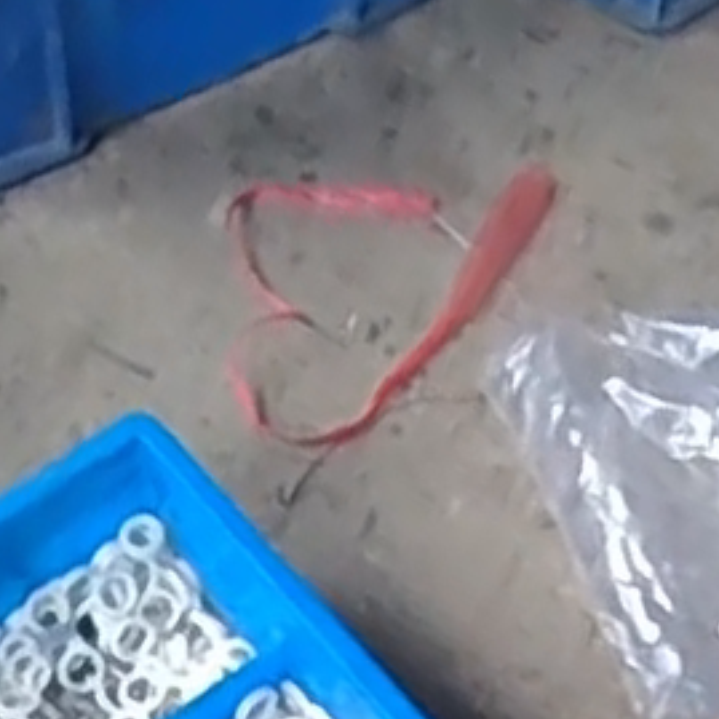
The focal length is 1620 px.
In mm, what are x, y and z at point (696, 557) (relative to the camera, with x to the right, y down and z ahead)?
(121, 70, 599)

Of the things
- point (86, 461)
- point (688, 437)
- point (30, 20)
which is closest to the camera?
point (86, 461)

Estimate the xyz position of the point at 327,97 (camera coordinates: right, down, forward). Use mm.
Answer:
(-16, -132, 808)

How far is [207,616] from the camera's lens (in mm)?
569

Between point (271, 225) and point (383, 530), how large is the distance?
0.17 metres

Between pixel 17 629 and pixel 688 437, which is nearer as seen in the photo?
pixel 17 629

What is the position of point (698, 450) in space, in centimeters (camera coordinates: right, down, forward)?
(12.7, 3.3, 62.3)

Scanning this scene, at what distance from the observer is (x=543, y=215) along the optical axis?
75.1cm

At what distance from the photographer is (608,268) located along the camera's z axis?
733mm

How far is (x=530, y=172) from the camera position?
77.0 centimetres

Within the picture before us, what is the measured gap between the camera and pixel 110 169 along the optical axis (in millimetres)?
770

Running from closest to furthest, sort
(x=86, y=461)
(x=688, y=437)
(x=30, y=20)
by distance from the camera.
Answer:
(x=86, y=461), (x=688, y=437), (x=30, y=20)

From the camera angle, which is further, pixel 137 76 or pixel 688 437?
pixel 137 76

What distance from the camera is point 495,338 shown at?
69.8cm

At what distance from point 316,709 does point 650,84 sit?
402 millimetres

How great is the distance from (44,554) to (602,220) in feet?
1.03

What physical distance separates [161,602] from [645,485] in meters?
0.18

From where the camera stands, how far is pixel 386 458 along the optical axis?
65.7cm

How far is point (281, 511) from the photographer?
64.0cm

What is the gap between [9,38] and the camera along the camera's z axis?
703 mm

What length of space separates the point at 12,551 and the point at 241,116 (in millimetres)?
314

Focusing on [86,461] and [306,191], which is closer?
[86,461]

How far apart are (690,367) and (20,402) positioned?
0.27 metres
